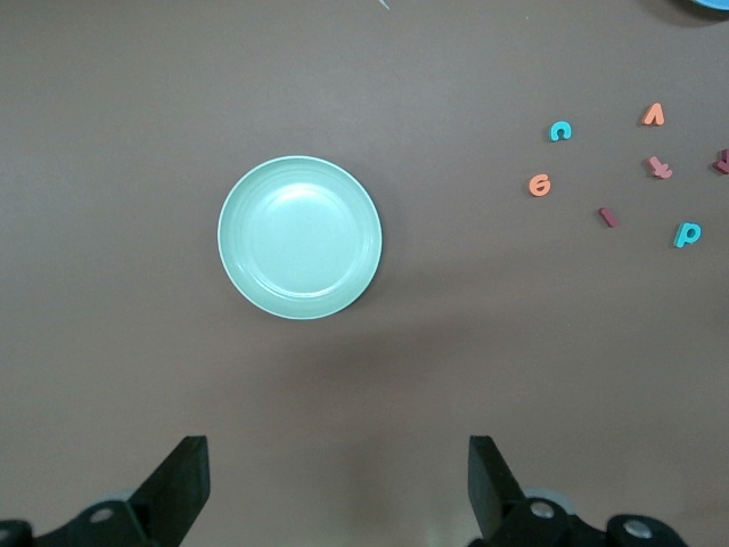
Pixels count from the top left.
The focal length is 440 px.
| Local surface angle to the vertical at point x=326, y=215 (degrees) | 89 |
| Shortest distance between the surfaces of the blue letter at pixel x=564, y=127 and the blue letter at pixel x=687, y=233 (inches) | 7 |
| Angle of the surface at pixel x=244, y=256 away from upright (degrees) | 66 |
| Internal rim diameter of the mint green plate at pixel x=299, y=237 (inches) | 7 |
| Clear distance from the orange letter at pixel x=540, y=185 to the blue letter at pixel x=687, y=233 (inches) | 7 |
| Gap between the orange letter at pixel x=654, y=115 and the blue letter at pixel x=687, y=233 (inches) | 5 |
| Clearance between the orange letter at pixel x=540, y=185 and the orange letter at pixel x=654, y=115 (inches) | 5 |
